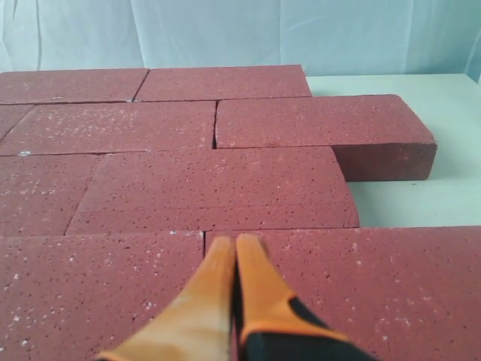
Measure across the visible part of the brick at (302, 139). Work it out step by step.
Real size ~ 23.2 cm
Endpoints: (216, 141), (432, 136)
Apparent size = sqrt((432 - 216)**2 + (141 - 136)**2) = 216 px
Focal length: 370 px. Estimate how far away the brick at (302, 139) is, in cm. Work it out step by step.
Depth = focal length * real size / apparent size = 370 * 23.2 / 216 = 39.7 cm
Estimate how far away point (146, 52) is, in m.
0.696
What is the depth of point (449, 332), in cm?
22.5
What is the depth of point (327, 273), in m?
0.261
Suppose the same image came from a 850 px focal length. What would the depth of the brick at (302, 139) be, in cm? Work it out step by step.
Depth = focal length * real size / apparent size = 850 * 23.2 / 216 = 91.3 cm
